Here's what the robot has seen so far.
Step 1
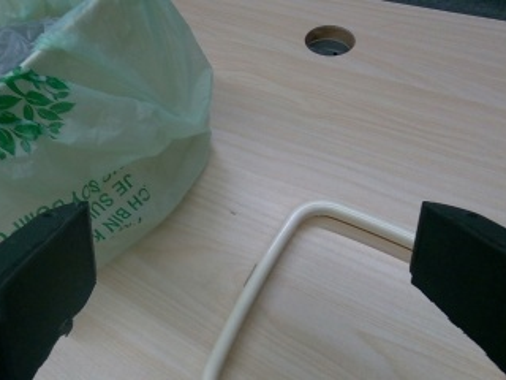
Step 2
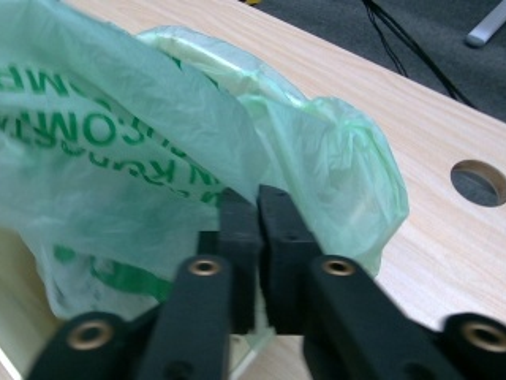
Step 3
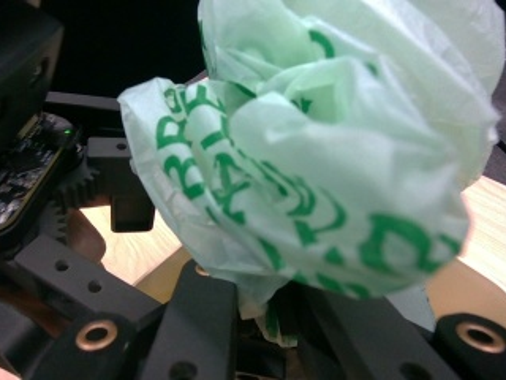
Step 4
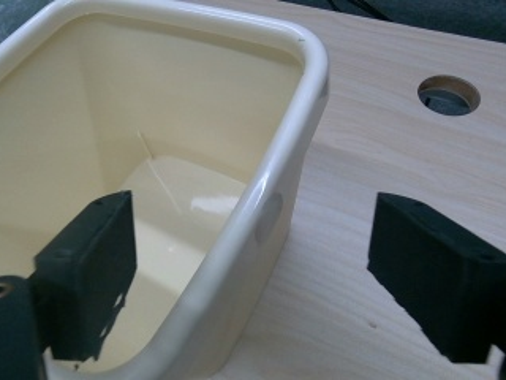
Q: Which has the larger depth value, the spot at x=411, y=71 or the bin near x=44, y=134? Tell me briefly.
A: The spot at x=411, y=71.
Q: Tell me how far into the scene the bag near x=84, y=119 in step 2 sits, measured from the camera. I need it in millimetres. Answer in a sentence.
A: Its depth is about 88 mm.
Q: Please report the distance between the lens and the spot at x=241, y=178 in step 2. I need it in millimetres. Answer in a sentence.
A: That's 113 mm.
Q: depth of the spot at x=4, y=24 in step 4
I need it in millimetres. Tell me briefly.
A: Estimated at 259 mm.
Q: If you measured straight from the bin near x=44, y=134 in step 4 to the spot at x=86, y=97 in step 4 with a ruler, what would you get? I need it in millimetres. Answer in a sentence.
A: I'd say 37 mm.
